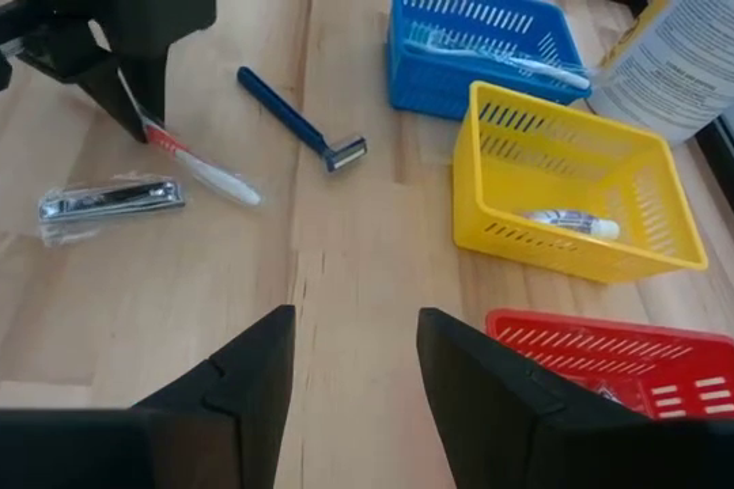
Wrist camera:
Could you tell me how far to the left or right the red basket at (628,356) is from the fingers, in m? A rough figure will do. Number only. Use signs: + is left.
-0.16
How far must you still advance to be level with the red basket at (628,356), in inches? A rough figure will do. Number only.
5
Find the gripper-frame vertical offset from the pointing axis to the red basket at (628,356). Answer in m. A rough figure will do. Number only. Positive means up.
-0.09
